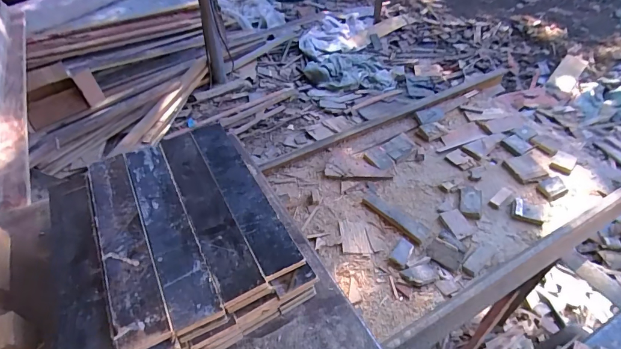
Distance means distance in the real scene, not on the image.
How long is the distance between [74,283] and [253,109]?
5.355ft

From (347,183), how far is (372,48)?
6.921ft

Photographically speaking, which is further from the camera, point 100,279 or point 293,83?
point 293,83

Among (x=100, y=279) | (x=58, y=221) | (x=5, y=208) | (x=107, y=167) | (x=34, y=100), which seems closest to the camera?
(x=100, y=279)

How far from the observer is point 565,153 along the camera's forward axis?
0.92 meters

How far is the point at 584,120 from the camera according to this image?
2065 millimetres

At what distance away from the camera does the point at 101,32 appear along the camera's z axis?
197.4 cm

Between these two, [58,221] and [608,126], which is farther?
[608,126]

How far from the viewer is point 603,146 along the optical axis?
1.83 m

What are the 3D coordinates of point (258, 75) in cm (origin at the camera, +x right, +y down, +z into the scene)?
(-31.3, -60.2, 226.1)

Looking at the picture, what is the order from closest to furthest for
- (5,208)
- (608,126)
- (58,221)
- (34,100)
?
1. (58,221)
2. (5,208)
3. (34,100)
4. (608,126)

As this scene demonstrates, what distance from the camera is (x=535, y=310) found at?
113.8cm

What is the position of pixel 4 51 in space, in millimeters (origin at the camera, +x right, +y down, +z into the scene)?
(-962, -387, 1167)

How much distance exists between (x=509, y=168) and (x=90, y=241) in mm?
885

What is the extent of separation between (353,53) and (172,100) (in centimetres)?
130.8

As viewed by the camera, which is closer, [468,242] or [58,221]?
[58,221]

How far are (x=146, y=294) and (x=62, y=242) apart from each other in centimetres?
18.5

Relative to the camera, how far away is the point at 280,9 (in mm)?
2667

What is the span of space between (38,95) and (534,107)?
8.594 ft

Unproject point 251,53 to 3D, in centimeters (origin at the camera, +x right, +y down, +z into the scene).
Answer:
(-37.2, -76.8, 235.7)

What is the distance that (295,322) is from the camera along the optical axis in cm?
57.9

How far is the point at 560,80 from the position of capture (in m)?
2.37

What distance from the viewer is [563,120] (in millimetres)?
2034
